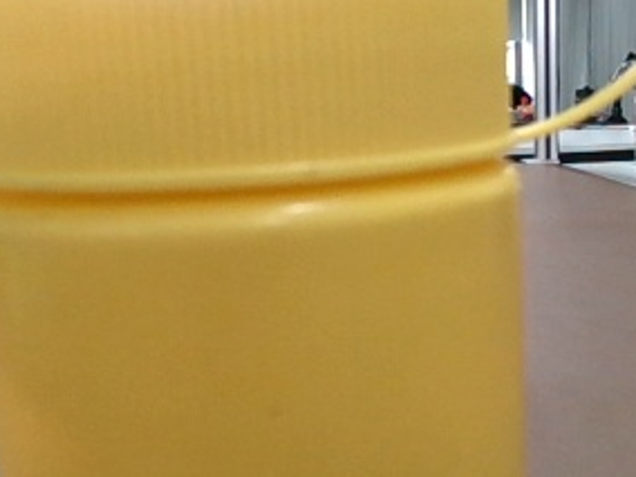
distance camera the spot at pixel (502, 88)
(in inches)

About 3.7 inches from the camera.

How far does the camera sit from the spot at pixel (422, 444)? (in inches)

3.4 inches or so.

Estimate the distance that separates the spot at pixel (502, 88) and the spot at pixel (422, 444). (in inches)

Around 1.5 inches.

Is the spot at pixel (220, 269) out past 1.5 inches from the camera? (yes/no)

Yes

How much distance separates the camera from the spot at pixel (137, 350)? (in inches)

3.2 inches.

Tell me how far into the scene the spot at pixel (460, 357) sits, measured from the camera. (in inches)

3.5 inches.

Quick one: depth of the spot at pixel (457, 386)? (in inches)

The camera is 3.5 inches from the spot at pixel (457, 386).

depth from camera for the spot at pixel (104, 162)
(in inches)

It's roughly 3.1 inches from the lens.

